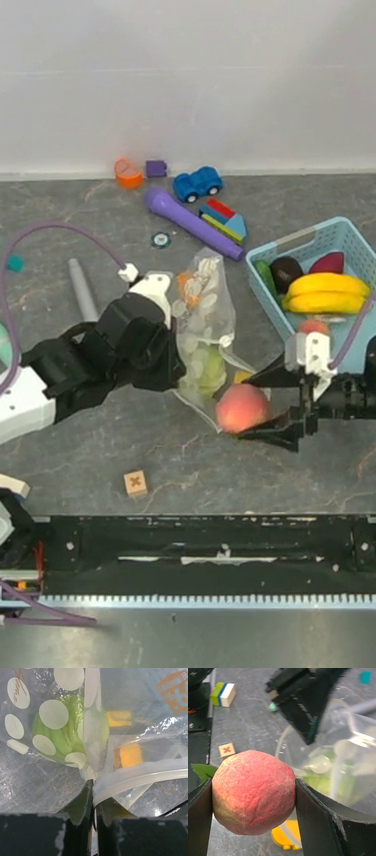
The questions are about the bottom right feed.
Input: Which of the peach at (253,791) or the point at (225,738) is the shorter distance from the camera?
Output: The peach at (253,791) is closer to the camera.
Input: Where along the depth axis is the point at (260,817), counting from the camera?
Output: Roughly 11 centimetres.
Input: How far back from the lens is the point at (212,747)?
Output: The point at (212,747) sits about 38 centimetres away.
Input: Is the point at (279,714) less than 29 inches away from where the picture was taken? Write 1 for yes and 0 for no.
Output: 1
